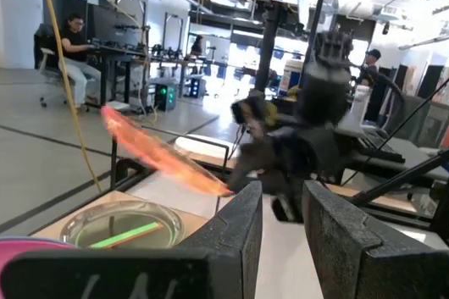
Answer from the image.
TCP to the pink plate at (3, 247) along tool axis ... 125 mm.
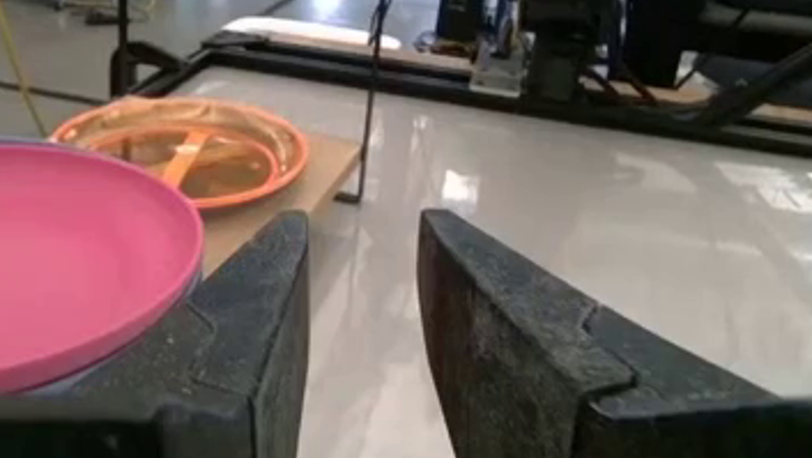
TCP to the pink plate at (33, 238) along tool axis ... 213 mm.
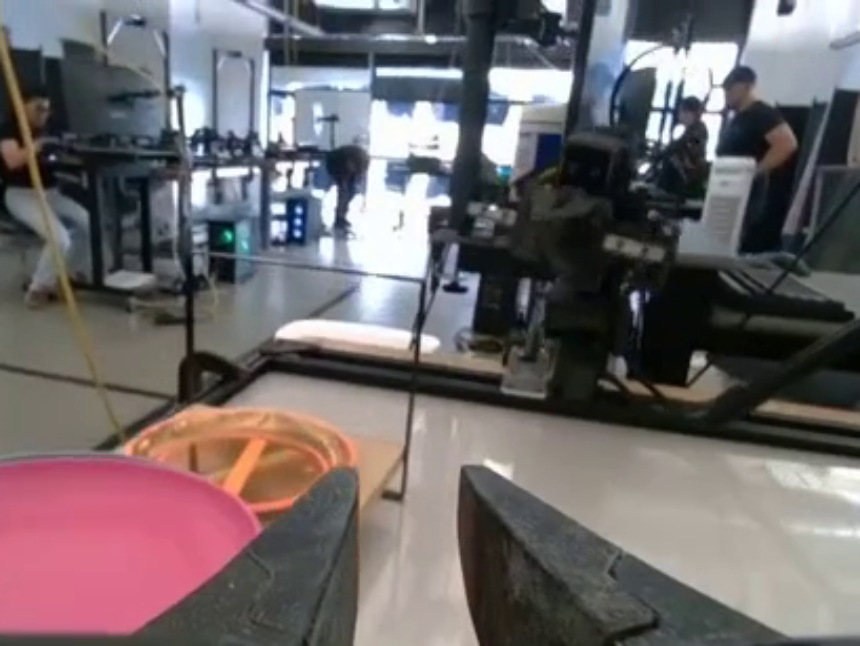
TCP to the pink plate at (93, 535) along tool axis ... 218 mm.
